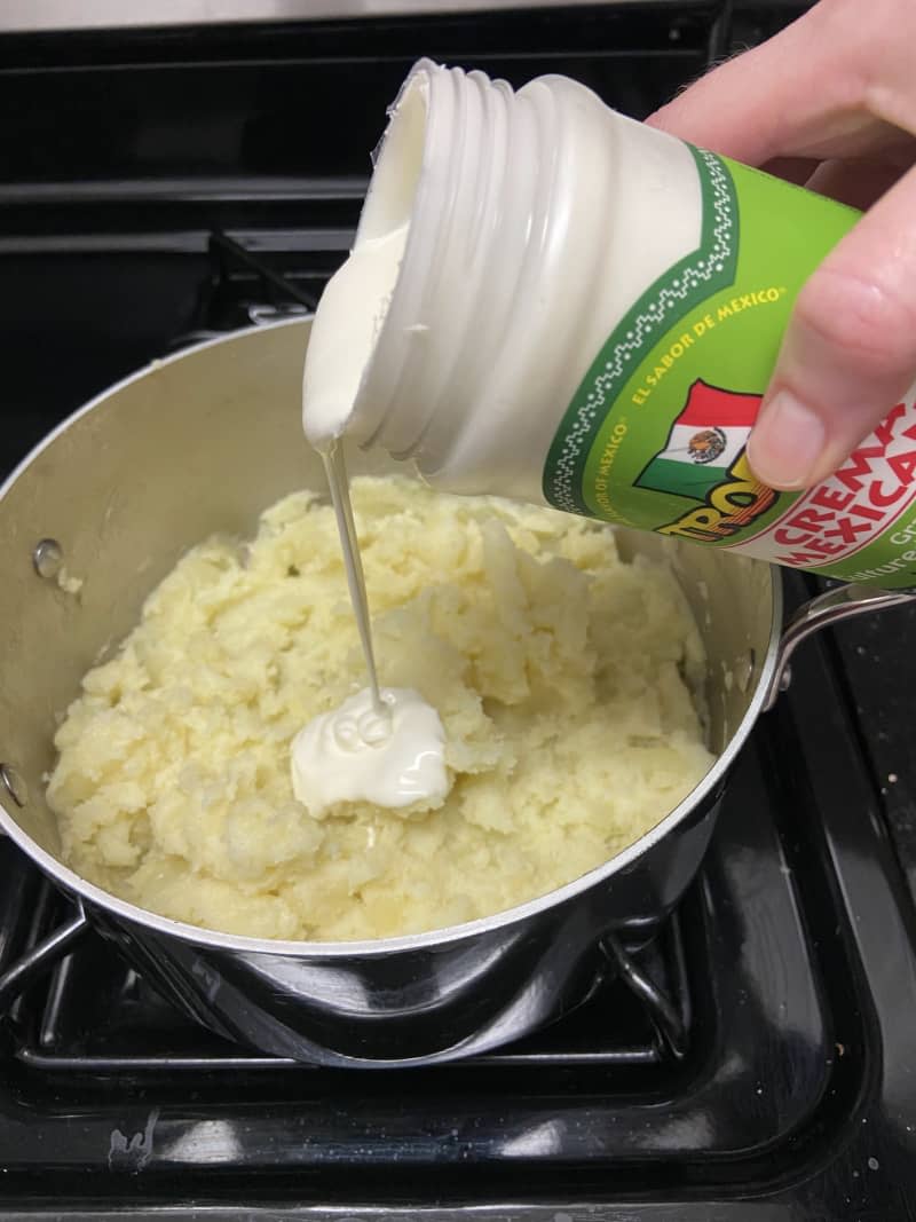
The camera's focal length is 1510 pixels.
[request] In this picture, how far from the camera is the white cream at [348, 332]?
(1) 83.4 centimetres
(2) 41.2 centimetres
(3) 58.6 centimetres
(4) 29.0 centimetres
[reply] 4
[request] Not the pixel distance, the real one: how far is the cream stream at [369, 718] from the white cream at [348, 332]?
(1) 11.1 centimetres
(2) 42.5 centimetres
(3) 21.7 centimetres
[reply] 1
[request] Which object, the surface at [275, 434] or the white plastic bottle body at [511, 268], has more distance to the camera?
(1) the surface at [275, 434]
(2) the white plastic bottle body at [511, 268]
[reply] 1
